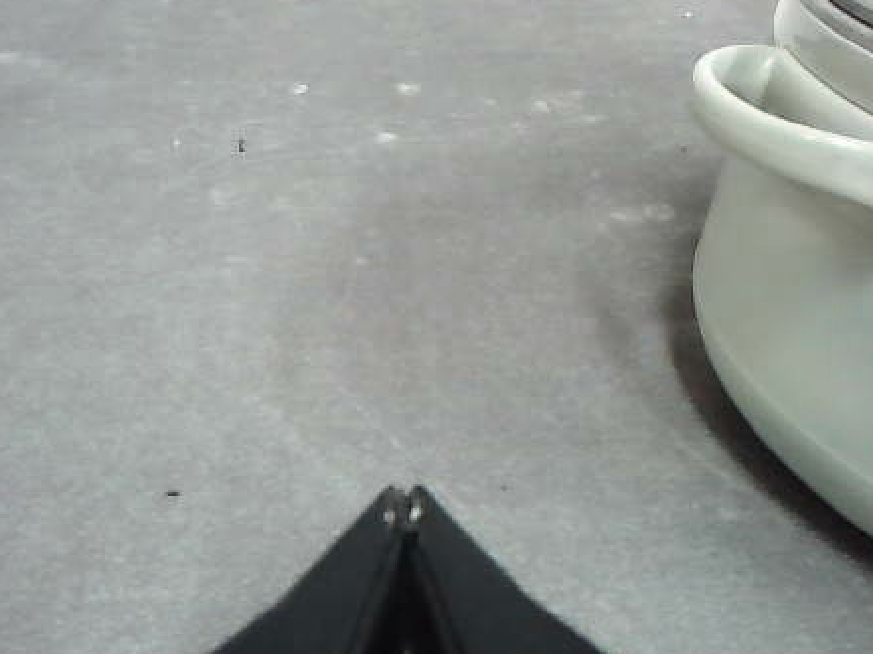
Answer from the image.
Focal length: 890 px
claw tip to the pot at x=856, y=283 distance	145mm.
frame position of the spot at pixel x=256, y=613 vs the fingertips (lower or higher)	Lower.
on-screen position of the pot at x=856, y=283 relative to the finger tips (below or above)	Above.
